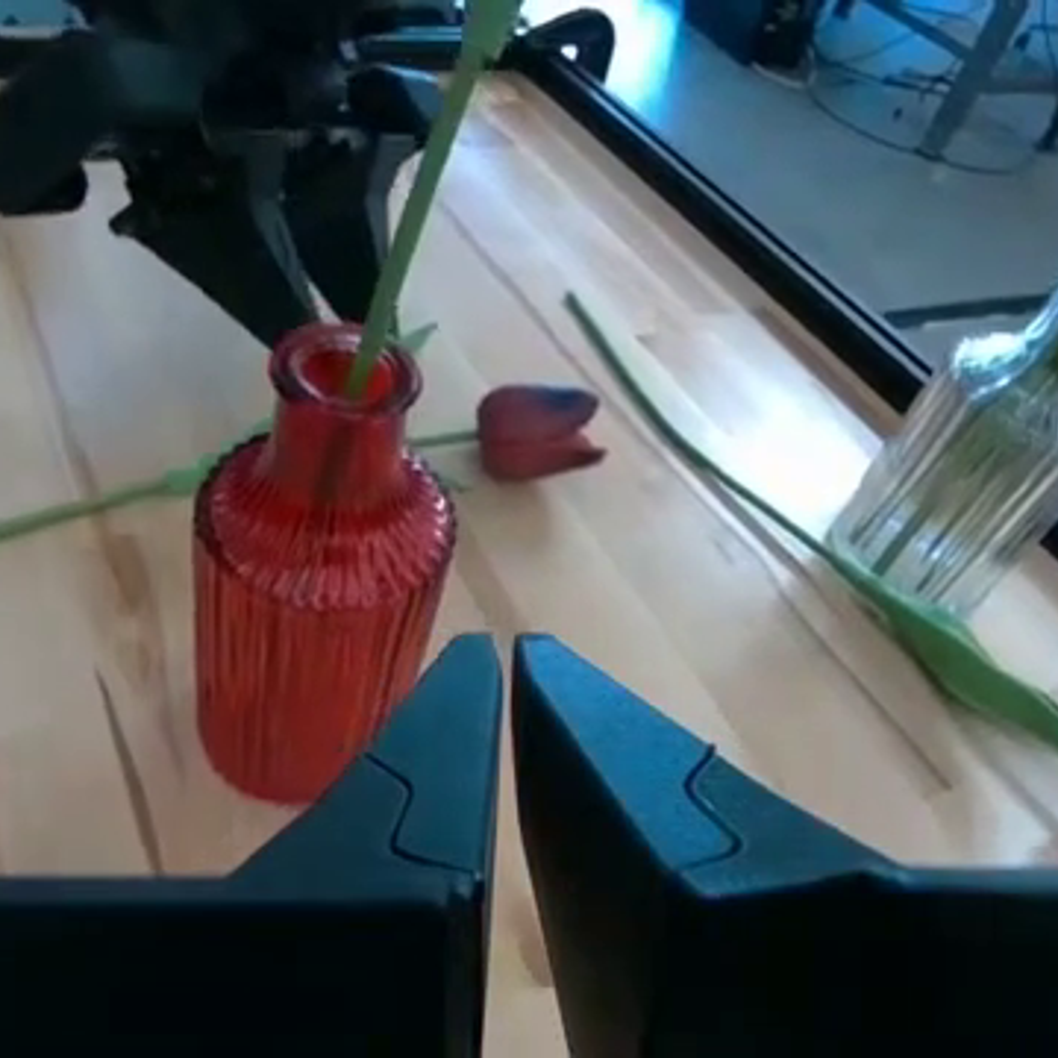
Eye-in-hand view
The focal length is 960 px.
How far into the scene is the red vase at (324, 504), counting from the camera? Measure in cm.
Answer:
Close to 19.3cm.
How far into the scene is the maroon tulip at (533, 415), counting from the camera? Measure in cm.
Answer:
Close to 33.9cm.
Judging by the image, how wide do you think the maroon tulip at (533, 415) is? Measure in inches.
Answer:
I'd put it at 1.5in.
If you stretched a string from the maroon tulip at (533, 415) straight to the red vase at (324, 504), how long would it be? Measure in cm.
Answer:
Around 16.0cm.
